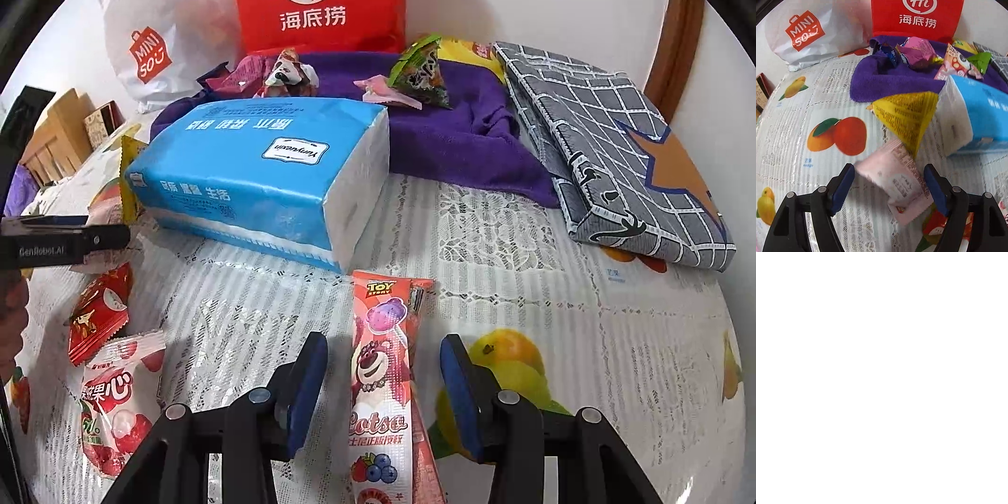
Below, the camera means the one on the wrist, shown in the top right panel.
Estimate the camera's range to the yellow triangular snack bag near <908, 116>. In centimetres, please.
10.0 centimetres from the camera.
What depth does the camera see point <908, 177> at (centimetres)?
Maybe 9.9 centimetres.
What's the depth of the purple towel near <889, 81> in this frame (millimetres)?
139 millimetres or so.
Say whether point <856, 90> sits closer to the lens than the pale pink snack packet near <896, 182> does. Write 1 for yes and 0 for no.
0
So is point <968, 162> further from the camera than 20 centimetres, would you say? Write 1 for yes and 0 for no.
0
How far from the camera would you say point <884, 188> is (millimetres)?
I'd estimate 97 millimetres.
